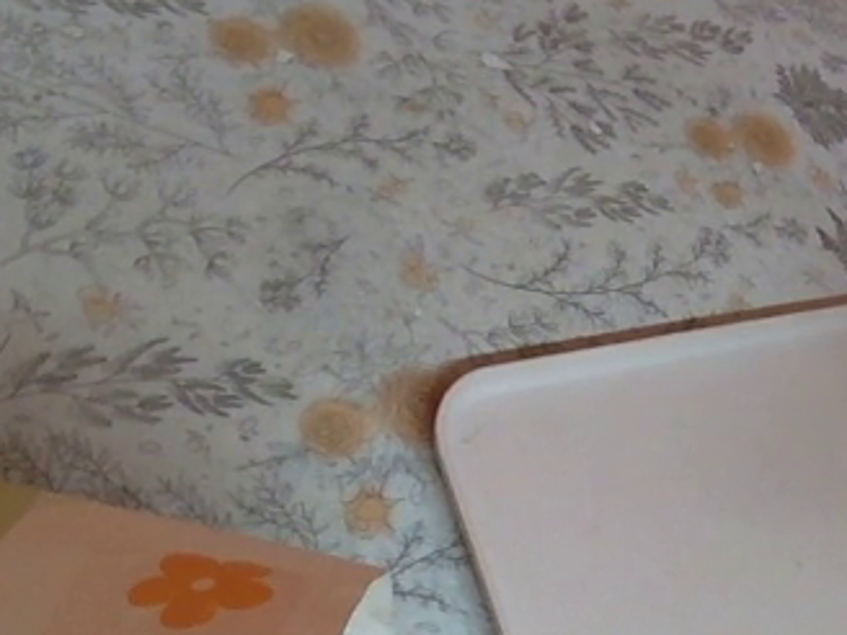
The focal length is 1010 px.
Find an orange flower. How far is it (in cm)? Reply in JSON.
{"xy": [318, 32], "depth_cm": 49.7}
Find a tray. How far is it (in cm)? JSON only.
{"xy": [778, 597], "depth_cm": 46.5}
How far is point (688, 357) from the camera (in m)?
0.500
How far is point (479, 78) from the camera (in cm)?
52.3
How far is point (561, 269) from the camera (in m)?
0.495
